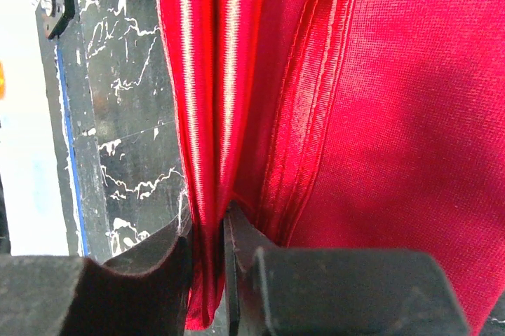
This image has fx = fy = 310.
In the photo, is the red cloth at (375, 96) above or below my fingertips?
The red cloth at (375, 96) appears above the fingertips in the photo.
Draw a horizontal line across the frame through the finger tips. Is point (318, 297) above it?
No.
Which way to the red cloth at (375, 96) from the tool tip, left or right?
Right, no doubt.
